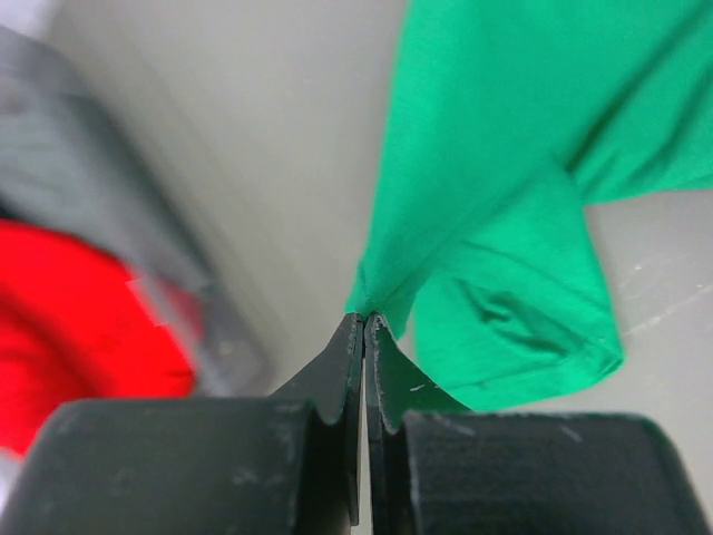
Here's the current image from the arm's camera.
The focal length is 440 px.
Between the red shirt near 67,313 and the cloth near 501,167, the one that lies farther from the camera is the red shirt.
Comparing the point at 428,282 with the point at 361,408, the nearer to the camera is the point at 361,408.
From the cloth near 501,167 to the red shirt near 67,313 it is 13.4 in.
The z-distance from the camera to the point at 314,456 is 1.7 in.
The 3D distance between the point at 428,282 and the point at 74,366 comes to 11.1 in.
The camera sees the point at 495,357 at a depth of 10.9 in.
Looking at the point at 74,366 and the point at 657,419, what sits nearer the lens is the point at 657,419.
